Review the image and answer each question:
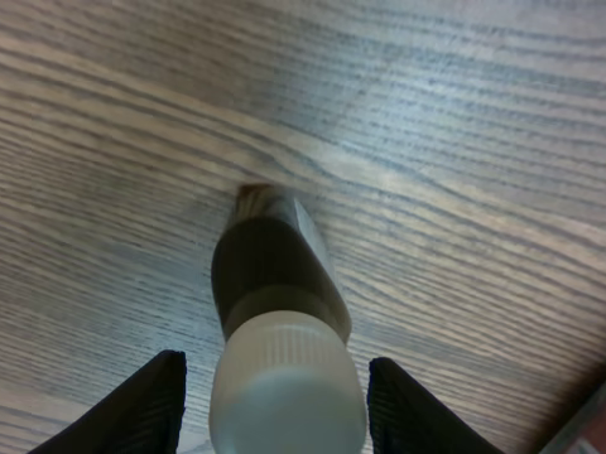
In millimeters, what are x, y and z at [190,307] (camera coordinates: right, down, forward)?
(-53, 37, 187)

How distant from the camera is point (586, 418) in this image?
20.6 centimetres

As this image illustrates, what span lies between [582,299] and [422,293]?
0.07 m

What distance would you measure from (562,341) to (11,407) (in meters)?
0.28

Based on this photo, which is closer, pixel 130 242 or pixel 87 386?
pixel 130 242

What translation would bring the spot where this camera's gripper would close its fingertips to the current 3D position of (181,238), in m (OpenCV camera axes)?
(-0.046, -0.029, 0.083)

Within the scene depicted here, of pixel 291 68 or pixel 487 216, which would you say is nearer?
pixel 291 68

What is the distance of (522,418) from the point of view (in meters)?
0.21

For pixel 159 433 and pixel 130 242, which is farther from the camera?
pixel 130 242

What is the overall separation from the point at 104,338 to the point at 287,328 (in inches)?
5.78

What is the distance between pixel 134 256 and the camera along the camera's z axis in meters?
0.18

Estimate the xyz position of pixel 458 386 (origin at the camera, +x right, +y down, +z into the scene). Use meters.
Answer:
(0.077, 0.079, 0.207)

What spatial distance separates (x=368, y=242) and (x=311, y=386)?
11.6cm

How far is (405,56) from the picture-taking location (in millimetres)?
162

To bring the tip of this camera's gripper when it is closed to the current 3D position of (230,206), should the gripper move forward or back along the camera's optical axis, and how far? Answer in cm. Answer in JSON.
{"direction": "forward", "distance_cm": 8.0}

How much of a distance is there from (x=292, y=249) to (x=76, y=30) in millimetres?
124

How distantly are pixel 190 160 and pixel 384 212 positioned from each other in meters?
0.09

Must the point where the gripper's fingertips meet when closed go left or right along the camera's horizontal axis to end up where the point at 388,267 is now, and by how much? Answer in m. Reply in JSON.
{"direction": "right", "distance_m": 0.045}

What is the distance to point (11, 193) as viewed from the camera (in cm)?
16.7

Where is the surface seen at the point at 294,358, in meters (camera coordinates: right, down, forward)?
(-0.002, 0.024, 0.074)

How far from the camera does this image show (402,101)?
16.7cm

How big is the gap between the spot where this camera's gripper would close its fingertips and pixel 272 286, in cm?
2.0

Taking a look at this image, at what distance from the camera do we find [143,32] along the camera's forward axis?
15.3cm

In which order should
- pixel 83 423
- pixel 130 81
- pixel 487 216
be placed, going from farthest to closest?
pixel 487 216
pixel 130 81
pixel 83 423

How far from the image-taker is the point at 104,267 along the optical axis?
179 mm

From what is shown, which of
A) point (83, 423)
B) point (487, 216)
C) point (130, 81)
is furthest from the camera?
point (487, 216)

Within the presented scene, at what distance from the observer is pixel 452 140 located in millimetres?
172
